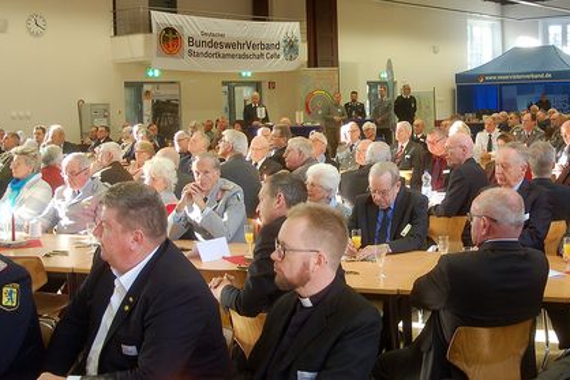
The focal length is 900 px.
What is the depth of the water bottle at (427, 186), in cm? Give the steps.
Edges: (428, 172), (428, 198)
Physical size: about 25.2 cm
Apparent size = 198 - 172 = 26 px
Depth = focal length * physical size / apparent size = 900 * 25.2 / 26 = 872.3 cm
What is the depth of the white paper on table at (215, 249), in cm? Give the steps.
Edges: (198, 252), (228, 246)
Physical size: about 18.7 cm
Apparent size = sqrt((228 - 198)^2 + (252 - 246)^2) = 31 px
Depth = focal length * physical size / apparent size = 900 * 18.7 / 31 = 542.9 cm
